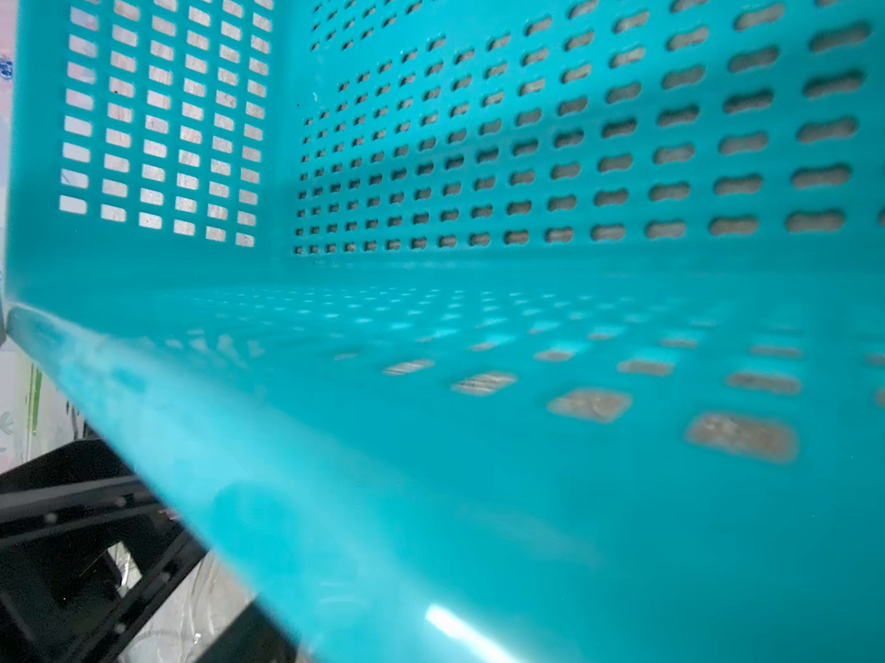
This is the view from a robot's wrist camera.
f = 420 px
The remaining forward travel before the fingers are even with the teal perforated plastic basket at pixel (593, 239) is 0.07 meters.
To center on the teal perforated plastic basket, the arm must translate right.
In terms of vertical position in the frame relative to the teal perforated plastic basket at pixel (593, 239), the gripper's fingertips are further down.
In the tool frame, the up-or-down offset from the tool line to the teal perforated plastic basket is 0.06 meters up.
